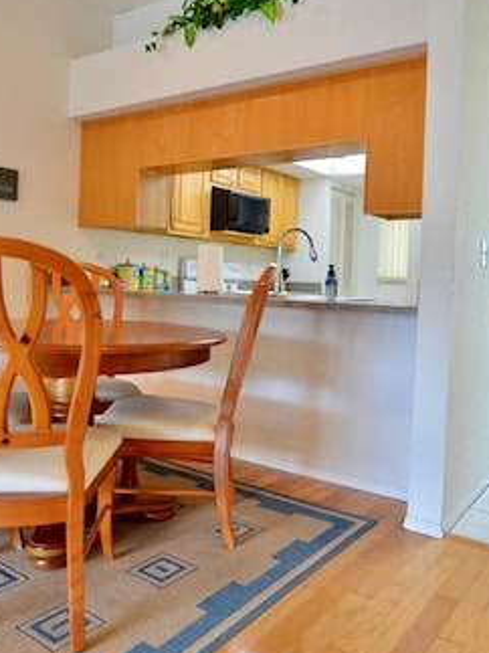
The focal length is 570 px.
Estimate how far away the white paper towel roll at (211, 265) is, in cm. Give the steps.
Edge pixels: (211, 243), (211, 293)
Real size ≈ 31.4 cm
Apparent size = 293 - 243 = 50 px
Distance from the camera = focal length · real size / apparent size = 570 · 31.4 / 50 = 358.0 cm
